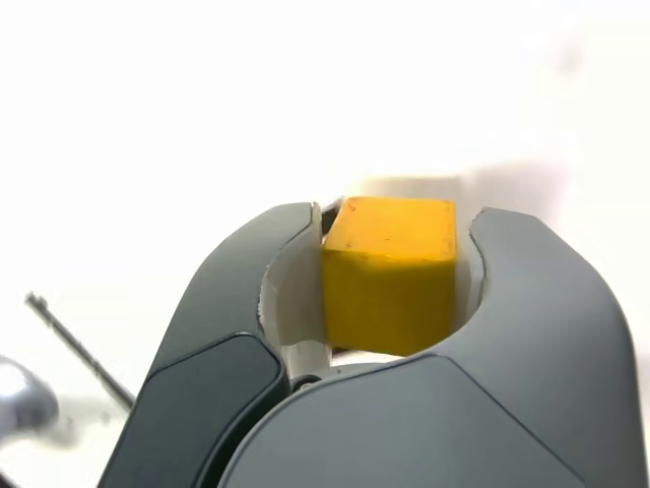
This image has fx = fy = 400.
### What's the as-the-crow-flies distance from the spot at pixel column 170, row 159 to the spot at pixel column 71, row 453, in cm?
~39.4 centimeters

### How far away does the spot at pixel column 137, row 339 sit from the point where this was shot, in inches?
Estimated at 12.7 inches.

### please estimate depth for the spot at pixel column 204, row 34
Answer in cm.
It's roughly 20.2 centimeters from the lens.

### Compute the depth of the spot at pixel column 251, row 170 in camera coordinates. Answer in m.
Around 0.232 meters.

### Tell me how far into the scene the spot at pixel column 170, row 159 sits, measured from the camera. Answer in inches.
The depth is 9.5 inches.

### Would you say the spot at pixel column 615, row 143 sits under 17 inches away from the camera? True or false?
True

